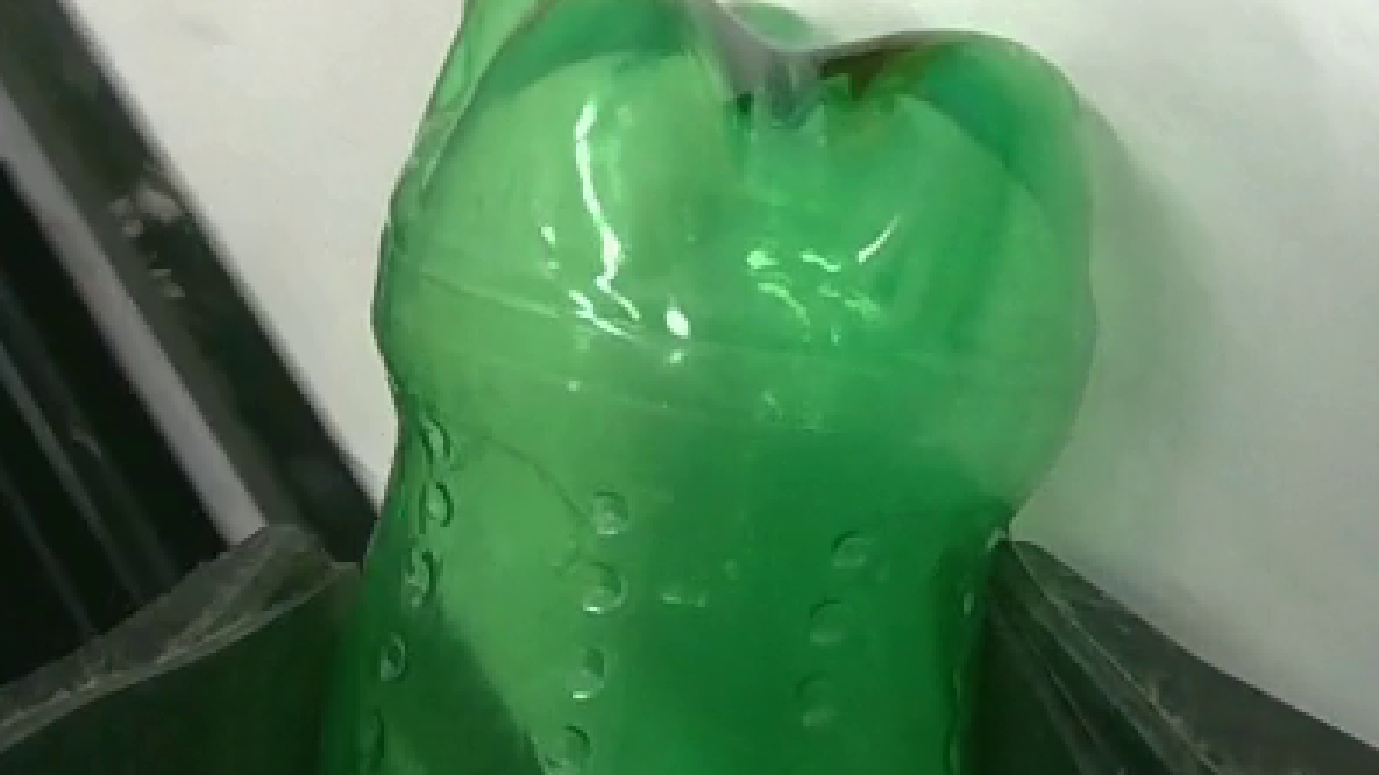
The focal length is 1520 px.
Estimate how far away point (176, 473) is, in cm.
21.0
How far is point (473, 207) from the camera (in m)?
0.114
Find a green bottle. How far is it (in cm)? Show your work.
Pixel: (734, 249)
Edge pixels: (364, 581), (971, 652)
Apparent span = √((971 − 364)² + (652 − 581)²) = 611 px
Actual span ≈ 4.9 cm
Depth = focal length × actual span / apparent span = 1520 × 4.9 / 611 = 12.2 cm
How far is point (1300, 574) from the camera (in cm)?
13.8
